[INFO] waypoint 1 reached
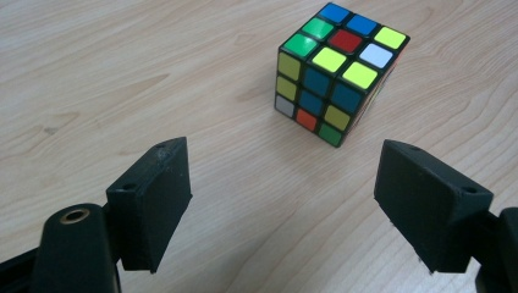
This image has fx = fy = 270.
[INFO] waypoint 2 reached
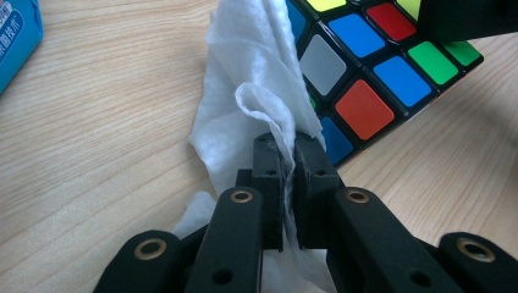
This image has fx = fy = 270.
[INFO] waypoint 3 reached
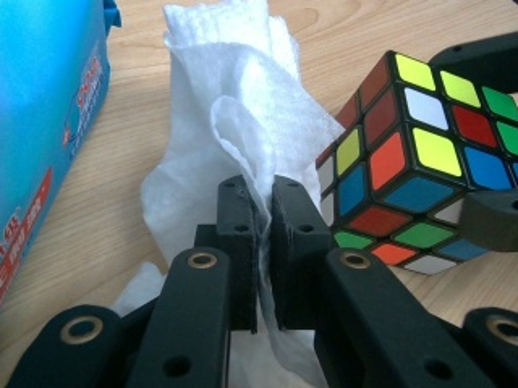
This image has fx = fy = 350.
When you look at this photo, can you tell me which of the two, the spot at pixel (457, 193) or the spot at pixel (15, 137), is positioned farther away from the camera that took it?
The spot at pixel (457, 193).

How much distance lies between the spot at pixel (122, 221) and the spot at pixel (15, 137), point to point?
5.7 cm.

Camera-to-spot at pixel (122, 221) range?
12.1 cm.

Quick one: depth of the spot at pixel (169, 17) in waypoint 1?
25.2 cm.

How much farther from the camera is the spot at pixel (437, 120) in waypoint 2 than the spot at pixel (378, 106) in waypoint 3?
2.9 cm.

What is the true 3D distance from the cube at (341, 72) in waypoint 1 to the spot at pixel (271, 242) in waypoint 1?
10.1 cm.

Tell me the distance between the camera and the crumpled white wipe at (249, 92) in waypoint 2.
7.9 cm.

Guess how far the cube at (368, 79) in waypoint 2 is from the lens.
7.2 cm.

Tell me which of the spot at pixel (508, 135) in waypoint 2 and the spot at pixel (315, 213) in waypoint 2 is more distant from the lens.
The spot at pixel (508, 135) in waypoint 2.

